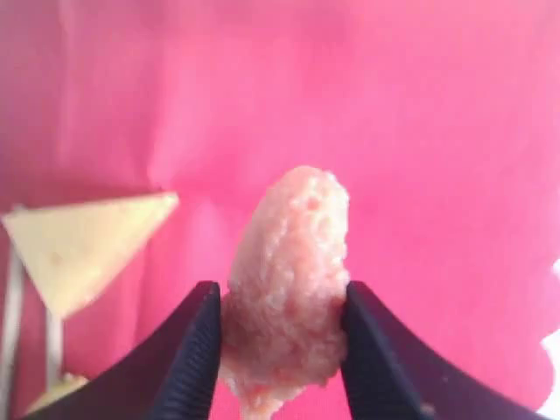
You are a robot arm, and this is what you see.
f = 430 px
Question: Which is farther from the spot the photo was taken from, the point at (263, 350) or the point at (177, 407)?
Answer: point at (263, 350)

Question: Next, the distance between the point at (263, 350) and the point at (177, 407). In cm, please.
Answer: 4

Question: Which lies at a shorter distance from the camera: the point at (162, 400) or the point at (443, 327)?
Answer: point at (162, 400)

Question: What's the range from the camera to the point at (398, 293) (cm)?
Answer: 21

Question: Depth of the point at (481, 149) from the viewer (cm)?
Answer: 20

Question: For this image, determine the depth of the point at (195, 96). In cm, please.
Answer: 21

